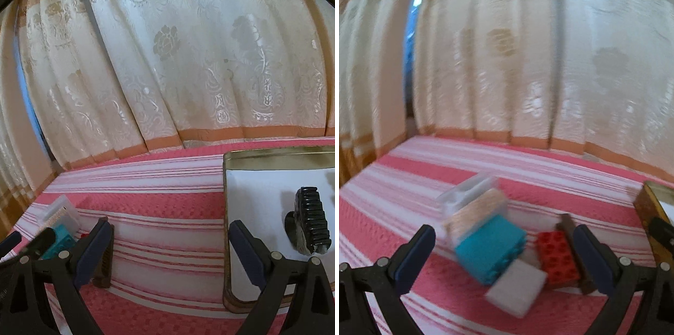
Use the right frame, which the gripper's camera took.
distance camera the white block @ (517, 290)
Round it.
=> 11 cm
Estimate the real-world distance between the surface at (573, 242) and the surface at (527, 208). Round it.
=> 13 cm
Is the distance from the camera to the cream curtain @ (535, 73) smaller than the distance from the camera to the teal brick @ (490, 249)? Return a boolean.
=> false
Which is nearest the camera out of the surface at (446, 174) and the red brick @ (556, 256)?
=> the red brick @ (556, 256)
The surface at (527, 208) vs the surface at (523, 109), which is nearer the lens?
=> the surface at (527, 208)
What's the range from the camera to the surface at (619, 89)? Round it.
=> 29 cm
